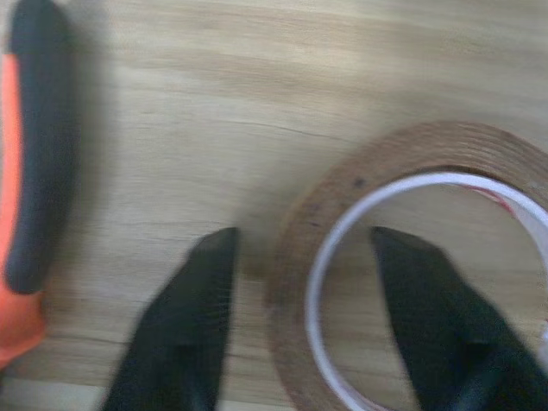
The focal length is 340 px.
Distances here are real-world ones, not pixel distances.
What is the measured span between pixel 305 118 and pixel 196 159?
1.40 inches

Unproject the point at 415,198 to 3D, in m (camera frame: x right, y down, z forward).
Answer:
(0.043, -0.002, 0.104)

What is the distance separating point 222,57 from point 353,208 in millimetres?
60

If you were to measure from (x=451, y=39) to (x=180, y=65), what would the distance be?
0.084 m

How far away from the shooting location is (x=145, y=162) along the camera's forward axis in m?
0.103

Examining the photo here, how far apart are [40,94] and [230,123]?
0.051 meters

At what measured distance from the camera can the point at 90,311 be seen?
104 mm

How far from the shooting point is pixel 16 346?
9.4cm

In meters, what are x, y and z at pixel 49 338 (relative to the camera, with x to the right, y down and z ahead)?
(-0.070, 0.041, 0.104)

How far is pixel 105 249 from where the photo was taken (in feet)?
0.339

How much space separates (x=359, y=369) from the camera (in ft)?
0.322

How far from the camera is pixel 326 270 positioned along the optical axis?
3.93 inches

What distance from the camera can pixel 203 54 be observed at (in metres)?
0.102

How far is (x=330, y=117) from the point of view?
0.342ft

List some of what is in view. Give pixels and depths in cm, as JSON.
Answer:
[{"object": "yellow tape", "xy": [296, 284], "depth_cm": 9.6}]
